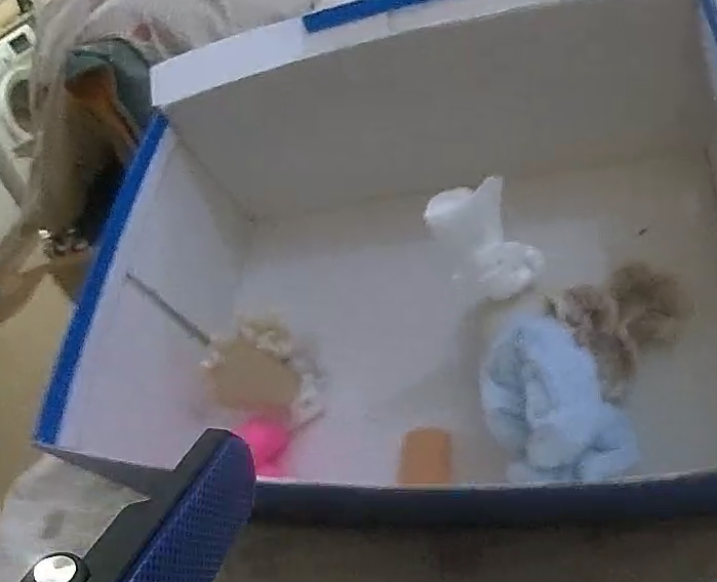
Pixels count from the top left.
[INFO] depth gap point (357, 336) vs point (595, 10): 0.10 metres
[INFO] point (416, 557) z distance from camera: 0.28 metres
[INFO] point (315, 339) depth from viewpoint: 0.39 metres
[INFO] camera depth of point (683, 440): 0.25 metres
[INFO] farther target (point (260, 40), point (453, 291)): point (260, 40)
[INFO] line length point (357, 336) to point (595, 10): 0.23 metres
